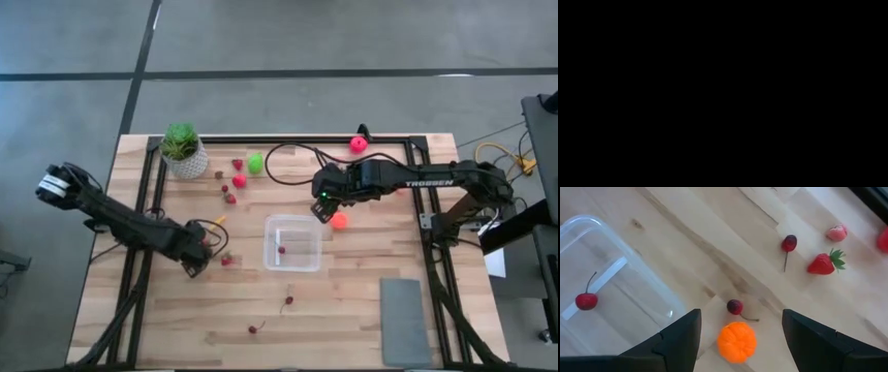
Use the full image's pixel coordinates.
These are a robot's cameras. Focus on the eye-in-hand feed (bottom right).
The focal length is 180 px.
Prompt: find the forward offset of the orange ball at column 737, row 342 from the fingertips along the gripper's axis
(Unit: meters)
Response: Approx. 0.090 meters

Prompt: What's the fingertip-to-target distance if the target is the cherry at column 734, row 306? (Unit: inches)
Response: Approx. 5.3 inches

